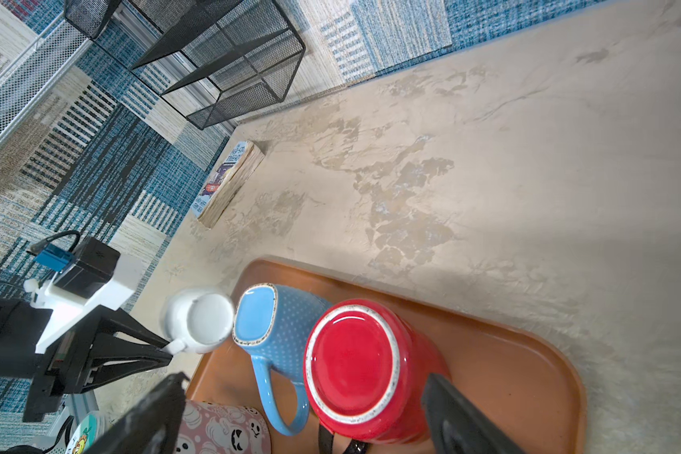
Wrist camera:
For a vector drawn from the white mug at (197, 313) to the red glazed mug at (369, 359) in image coordinates, does its horizontal component point right or left?
right

Which image direction, left or right, takes a centred tool toward the white mug at (197, 313)?
left

If the red glazed mug at (369, 359) were put where the white mug at (197, 313) is and the white mug at (197, 313) where the red glazed mug at (369, 359) is, would the white mug at (197, 313) be moving away from the camera?
no

Starting at the camera, which would the arm touch after the longer straight move, the red glazed mug at (369, 359) or the white mug at (197, 313)?
the white mug

